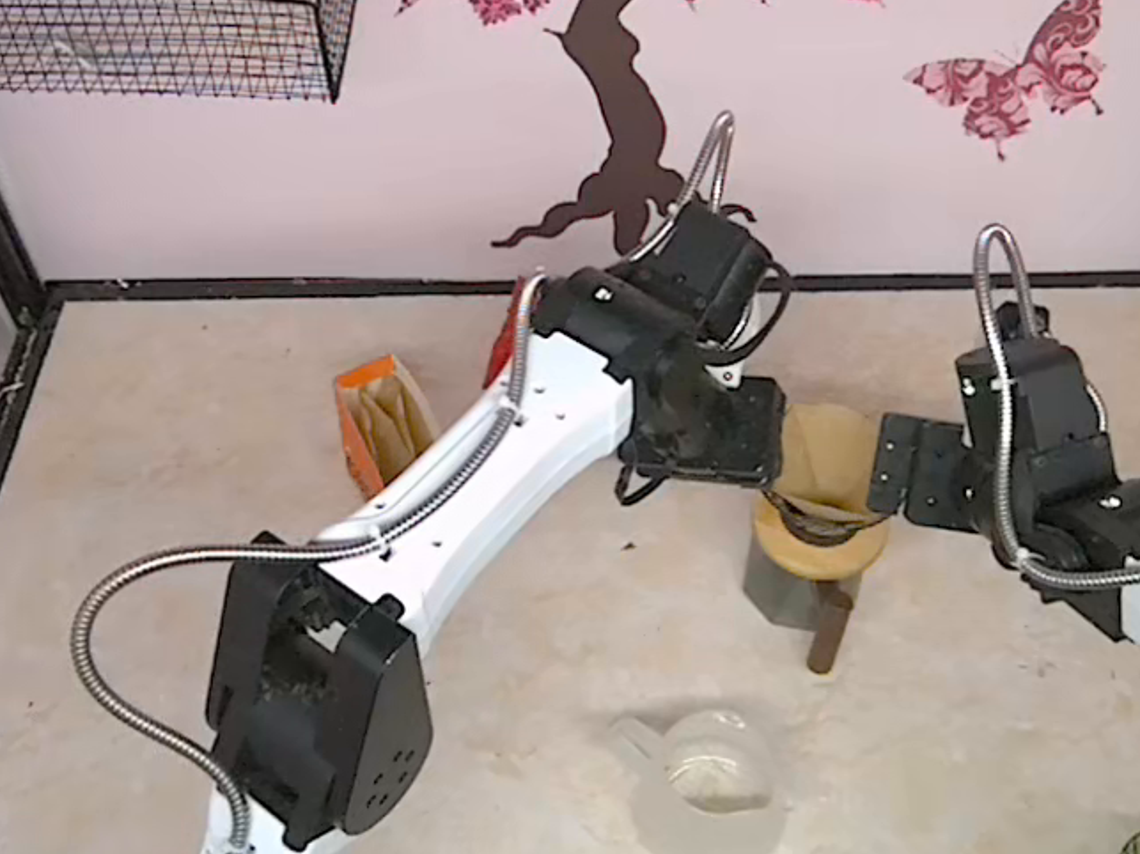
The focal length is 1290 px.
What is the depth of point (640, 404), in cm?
67.2
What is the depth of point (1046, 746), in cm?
94.0
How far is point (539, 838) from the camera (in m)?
0.896
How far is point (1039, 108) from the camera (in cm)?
116.1
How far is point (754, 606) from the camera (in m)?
1.010
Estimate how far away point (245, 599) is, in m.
0.569
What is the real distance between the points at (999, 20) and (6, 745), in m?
0.967
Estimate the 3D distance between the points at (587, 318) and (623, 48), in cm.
49.6
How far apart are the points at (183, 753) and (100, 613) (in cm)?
8.0
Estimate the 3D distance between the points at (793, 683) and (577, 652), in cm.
16.5
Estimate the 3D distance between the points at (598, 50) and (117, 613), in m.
0.715
